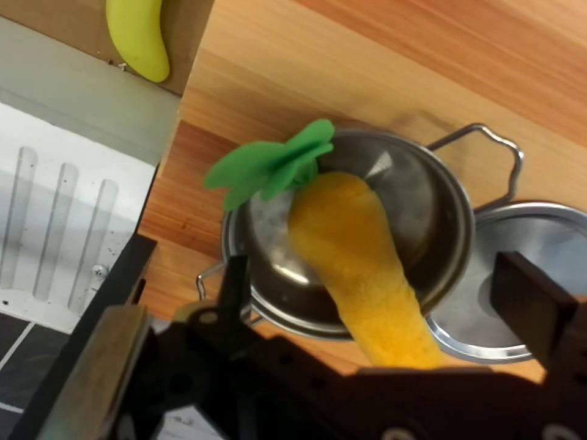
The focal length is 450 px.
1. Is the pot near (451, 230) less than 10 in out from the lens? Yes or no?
Yes.
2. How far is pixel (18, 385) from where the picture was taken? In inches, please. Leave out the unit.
8.6
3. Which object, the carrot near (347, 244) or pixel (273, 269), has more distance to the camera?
pixel (273, 269)
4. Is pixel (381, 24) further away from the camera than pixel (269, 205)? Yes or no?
No.
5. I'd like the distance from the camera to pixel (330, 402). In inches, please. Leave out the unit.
3.0
